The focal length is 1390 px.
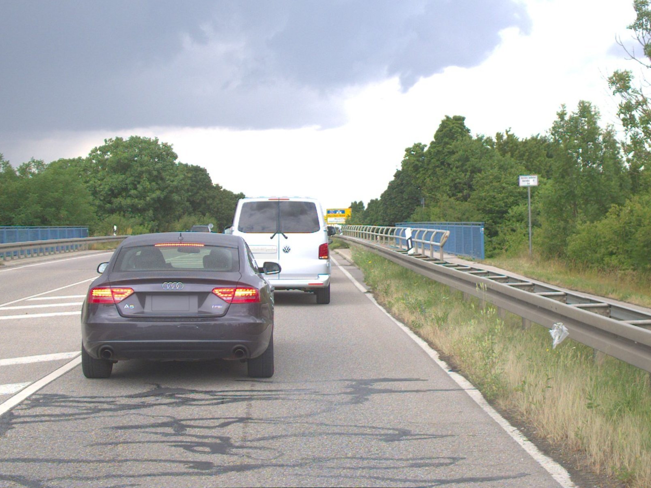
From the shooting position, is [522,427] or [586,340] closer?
[522,427]

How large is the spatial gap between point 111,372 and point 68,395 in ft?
2.76

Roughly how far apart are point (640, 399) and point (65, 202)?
221ft

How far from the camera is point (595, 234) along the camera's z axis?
3542 cm

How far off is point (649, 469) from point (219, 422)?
150 inches

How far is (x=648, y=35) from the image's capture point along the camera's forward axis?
86.6ft

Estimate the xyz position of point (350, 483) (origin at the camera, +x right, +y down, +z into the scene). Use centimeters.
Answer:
(15, 139, 816)

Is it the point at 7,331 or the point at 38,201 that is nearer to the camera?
the point at 7,331

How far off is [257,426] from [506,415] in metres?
2.10

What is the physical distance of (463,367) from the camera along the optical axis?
1452 centimetres

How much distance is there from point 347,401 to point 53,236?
2026 inches

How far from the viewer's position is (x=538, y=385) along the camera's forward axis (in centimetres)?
1138

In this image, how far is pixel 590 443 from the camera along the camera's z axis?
880 centimetres

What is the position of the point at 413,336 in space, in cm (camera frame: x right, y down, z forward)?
(115, 120, 1829)

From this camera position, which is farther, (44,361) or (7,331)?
(7,331)

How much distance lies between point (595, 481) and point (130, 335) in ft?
17.6

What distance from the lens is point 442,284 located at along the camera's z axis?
86.8 feet

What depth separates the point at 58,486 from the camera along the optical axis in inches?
318

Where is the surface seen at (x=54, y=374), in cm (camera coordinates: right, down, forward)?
(-270, 129, 1386)

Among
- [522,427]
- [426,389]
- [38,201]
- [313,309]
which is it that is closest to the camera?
[522,427]

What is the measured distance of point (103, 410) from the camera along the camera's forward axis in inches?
446

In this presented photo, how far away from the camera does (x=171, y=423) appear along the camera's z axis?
10618 millimetres

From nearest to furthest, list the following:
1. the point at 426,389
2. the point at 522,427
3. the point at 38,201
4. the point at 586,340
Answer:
the point at 522,427, the point at 586,340, the point at 426,389, the point at 38,201
